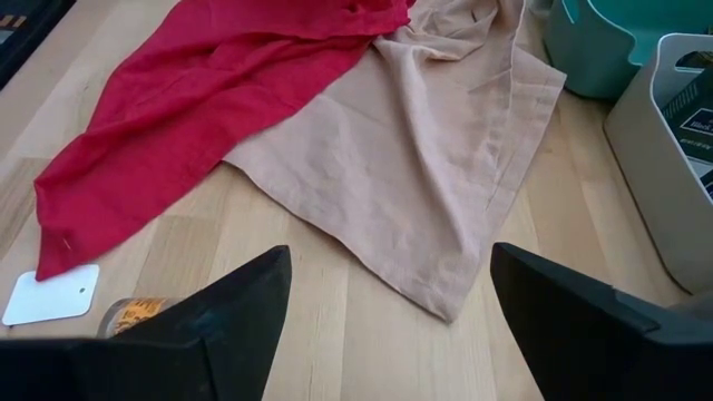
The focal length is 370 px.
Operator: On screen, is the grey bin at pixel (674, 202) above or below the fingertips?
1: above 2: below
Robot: 1
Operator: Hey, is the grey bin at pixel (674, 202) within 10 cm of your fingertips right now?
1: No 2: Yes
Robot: 1
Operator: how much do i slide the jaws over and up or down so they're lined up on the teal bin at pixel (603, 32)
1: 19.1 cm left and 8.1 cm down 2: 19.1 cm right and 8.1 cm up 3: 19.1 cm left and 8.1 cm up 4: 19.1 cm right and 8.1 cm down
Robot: 2
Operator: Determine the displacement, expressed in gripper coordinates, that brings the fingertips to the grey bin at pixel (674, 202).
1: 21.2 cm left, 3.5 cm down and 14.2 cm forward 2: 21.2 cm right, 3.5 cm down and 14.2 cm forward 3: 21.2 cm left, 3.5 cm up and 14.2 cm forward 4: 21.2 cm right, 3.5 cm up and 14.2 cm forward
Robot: 2
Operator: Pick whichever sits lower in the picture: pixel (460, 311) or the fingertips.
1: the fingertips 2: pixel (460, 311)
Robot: 2
